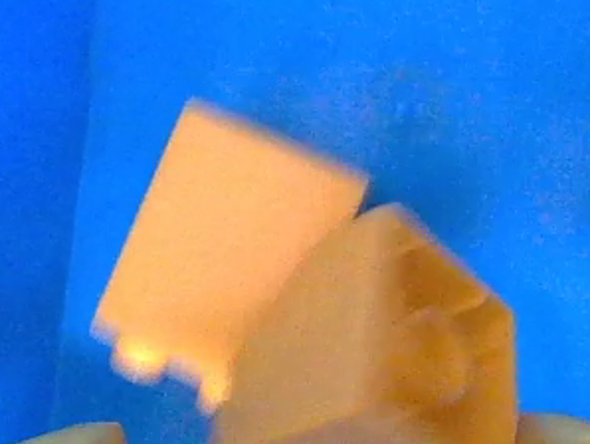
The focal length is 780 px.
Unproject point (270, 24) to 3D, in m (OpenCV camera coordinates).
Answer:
(-0.005, -0.039, 0.149)

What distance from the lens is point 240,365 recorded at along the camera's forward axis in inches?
4.62

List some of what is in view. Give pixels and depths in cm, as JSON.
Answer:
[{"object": "blurred orange lego", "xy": [371, 381], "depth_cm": 8.9}]

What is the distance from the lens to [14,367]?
14.1 centimetres

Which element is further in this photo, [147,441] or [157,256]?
[147,441]

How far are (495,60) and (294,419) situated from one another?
0.080 meters

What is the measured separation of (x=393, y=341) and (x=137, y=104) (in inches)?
3.25

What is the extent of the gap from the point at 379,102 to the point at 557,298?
49 millimetres

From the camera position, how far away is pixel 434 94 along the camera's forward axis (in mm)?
145

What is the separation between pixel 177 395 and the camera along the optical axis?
0.154 metres

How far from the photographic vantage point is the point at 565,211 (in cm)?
14.2

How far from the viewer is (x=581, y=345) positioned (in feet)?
0.468

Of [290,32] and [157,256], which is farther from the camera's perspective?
[290,32]

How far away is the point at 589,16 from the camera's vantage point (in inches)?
5.50

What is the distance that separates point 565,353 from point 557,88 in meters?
0.049

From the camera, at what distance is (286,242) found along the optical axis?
119 millimetres

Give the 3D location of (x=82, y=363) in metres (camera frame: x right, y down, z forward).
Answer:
(-0.042, 0.028, 0.156)
